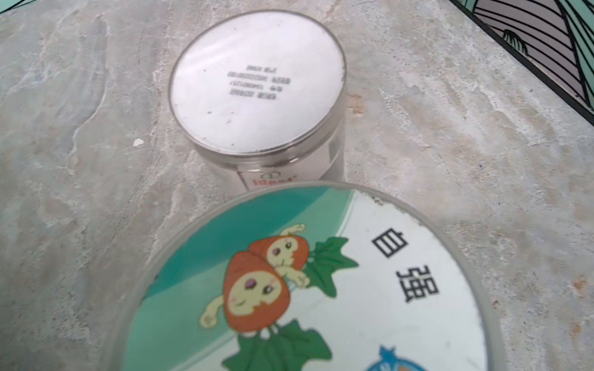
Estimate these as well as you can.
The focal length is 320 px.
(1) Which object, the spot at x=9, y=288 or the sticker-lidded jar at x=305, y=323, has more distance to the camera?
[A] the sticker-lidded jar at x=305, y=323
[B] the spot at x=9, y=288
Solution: B
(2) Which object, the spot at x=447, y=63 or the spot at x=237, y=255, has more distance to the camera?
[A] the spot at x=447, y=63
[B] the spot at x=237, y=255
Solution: A
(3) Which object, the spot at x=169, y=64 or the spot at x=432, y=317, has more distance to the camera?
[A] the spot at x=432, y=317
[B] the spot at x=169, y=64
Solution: B
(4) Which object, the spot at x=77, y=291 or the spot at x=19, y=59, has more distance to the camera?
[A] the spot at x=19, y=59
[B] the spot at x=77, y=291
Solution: A
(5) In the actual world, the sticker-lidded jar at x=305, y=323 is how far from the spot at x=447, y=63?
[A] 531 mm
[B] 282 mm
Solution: B
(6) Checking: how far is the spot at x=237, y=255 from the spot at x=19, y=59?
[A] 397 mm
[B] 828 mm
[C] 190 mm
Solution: A
